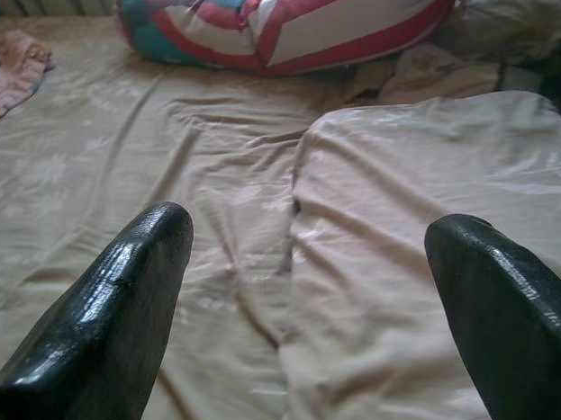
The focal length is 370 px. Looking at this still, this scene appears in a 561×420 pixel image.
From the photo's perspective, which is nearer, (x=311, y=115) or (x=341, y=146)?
(x=341, y=146)

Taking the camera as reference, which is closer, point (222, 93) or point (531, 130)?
point (531, 130)

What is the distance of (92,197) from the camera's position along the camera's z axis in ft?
1.976

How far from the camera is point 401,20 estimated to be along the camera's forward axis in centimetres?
62.6

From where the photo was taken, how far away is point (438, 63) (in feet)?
2.297

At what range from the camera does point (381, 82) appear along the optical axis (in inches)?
29.41

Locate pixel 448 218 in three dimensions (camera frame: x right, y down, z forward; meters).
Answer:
(0.044, 0.002, 0.095)

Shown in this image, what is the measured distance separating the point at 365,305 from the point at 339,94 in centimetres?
59.9

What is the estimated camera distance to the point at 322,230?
398mm

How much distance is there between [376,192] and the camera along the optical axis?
0.420m

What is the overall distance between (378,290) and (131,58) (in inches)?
40.30

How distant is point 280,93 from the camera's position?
32.46 inches

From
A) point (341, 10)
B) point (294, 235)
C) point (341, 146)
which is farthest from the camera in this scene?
point (341, 10)

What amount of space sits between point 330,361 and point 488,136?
1.191 feet

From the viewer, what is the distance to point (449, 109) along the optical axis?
527 millimetres

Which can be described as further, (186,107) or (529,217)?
(186,107)

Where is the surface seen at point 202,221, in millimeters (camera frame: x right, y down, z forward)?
(-117, 17, 545)

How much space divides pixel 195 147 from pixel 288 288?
0.380 meters

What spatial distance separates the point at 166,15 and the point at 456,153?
787mm

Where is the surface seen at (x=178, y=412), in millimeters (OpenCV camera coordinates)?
(-98, 195, 348)

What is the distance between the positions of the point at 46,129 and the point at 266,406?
74.9 cm

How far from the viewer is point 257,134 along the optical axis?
2.358 ft

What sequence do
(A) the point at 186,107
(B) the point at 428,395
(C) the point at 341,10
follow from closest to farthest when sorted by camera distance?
1. (B) the point at 428,395
2. (C) the point at 341,10
3. (A) the point at 186,107
